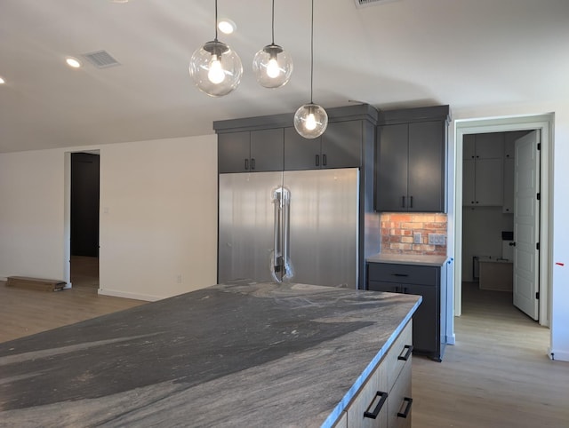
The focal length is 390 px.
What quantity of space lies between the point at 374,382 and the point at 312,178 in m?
2.67

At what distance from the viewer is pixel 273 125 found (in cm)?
405

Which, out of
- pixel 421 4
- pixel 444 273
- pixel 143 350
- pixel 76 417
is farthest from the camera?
pixel 444 273

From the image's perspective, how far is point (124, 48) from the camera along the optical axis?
12.0 ft

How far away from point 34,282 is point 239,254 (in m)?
4.41

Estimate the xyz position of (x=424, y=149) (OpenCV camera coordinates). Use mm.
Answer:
(1339, -617, 3730)

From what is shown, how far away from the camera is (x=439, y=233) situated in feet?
12.9

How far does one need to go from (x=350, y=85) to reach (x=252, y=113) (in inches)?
49.7

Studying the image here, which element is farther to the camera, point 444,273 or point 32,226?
point 32,226

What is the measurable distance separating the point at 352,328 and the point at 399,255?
267cm

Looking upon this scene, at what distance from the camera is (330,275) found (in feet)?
12.2

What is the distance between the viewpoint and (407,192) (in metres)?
3.80

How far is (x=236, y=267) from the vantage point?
4168 mm

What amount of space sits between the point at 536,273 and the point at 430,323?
2025 millimetres

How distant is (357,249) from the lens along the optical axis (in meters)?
3.58

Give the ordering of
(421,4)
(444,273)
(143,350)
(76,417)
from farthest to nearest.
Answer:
1. (444,273)
2. (421,4)
3. (143,350)
4. (76,417)

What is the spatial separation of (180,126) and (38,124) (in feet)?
7.86

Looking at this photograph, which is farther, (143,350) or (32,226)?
(32,226)

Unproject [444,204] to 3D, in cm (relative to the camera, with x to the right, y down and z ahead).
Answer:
(150, -9, 366)

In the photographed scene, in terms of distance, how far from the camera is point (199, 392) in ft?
3.08

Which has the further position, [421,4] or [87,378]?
[421,4]

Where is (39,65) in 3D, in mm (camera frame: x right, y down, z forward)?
(-2605, -1584, 4148)

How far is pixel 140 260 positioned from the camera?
5770mm
